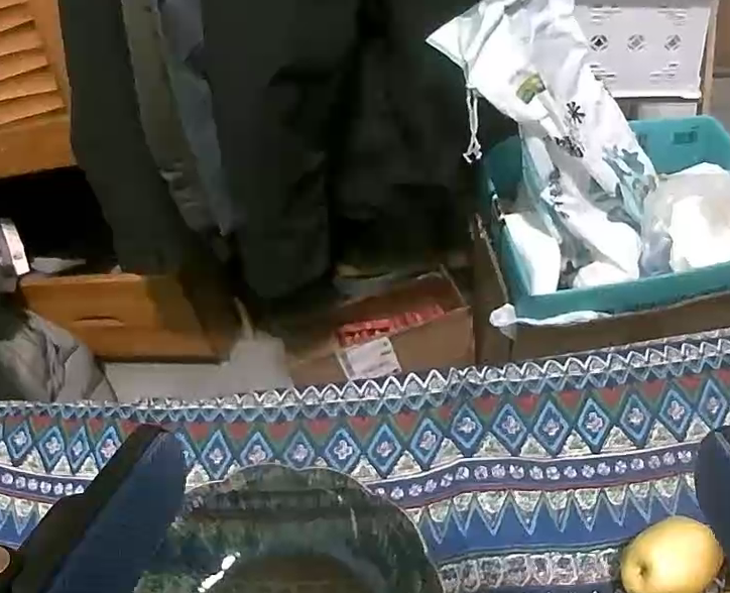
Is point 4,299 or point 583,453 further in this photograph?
point 4,299

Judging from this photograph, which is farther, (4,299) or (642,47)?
(4,299)

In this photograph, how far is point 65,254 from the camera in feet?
3.276

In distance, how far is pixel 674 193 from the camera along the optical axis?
623mm

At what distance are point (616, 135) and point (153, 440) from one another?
732 mm

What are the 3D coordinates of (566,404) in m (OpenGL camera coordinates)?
(0.162, -0.090, -0.481)

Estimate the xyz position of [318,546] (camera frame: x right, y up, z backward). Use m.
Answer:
(-0.039, -0.191, -0.447)

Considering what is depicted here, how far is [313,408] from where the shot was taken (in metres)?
0.523

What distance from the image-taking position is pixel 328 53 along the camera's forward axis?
0.555 metres

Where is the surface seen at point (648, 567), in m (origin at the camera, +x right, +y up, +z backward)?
(0.175, -0.177, -0.339)

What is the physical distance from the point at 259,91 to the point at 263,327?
0.607 meters

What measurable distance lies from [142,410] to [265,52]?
0.345 metres

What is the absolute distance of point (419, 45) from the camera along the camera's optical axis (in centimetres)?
59.7

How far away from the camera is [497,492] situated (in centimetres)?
43.4

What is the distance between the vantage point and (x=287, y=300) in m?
0.976

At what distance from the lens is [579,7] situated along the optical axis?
27.20 inches

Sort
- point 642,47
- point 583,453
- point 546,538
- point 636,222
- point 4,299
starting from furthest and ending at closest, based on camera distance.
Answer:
1. point 4,299
2. point 642,47
3. point 636,222
4. point 583,453
5. point 546,538

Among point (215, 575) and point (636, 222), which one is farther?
point (636, 222)

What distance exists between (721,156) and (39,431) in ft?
2.887

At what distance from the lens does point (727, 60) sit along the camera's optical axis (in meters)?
1.491

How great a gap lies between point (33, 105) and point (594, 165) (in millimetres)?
699

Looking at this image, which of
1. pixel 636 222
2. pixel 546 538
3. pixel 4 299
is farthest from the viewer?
pixel 4 299

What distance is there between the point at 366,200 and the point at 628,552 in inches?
20.20
